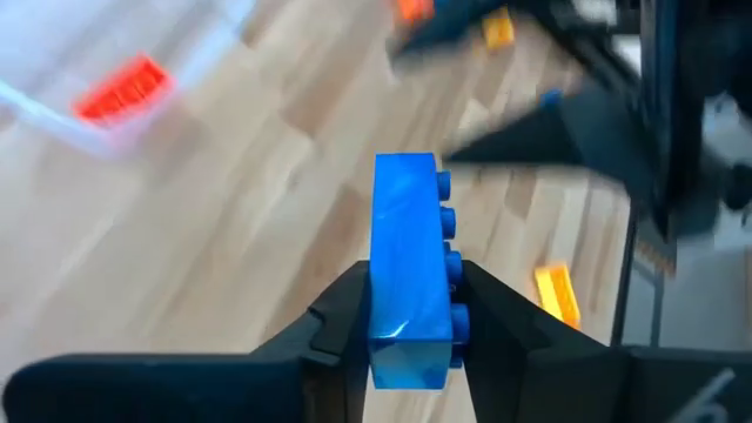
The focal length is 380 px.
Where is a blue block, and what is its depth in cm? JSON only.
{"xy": [405, 342], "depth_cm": 8.3}
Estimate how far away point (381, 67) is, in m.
0.405
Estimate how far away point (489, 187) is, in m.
0.441
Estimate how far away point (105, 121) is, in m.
0.274
